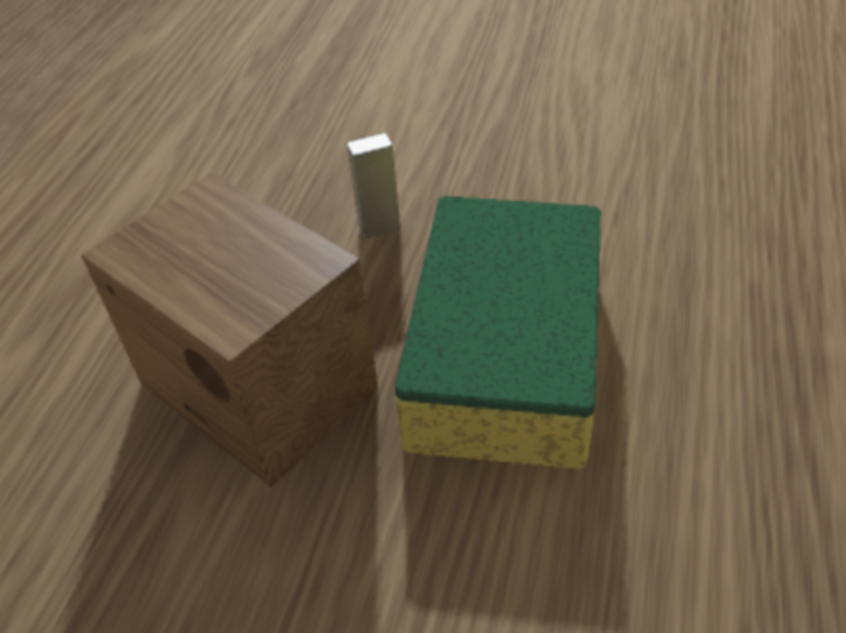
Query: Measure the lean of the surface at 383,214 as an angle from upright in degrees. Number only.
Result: 0
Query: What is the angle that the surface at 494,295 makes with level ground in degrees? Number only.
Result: 0
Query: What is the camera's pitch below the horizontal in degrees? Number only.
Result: 47
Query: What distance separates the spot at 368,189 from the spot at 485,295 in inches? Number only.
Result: 3.7
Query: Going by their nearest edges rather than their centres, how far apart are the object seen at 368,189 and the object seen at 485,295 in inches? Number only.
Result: 1.2
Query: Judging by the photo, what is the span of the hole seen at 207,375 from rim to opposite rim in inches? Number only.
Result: 0.9
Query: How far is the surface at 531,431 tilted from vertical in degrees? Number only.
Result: 0
